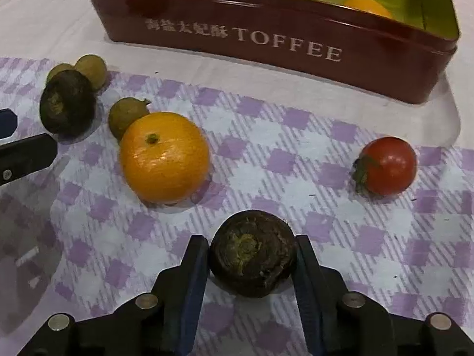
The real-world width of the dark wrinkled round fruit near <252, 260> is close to 0.032m.
